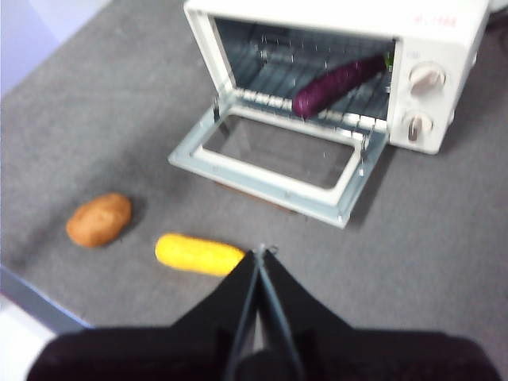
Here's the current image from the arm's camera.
Prompt: Estimate the eggplant at column 329, row 87's real width, not how big it looks in the image. Use metres. Answer in JSON.
Response: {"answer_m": 0.036}

Prompt: From where this photo was taken, how far away is the eggplant at column 329, row 87, in metres? Answer in JSON.
Response: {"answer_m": 0.456}

Prompt: Find the distance between the corn at column 180, row 252 and the camera. Use metres. Answer in JSON.
Response: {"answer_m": 0.464}

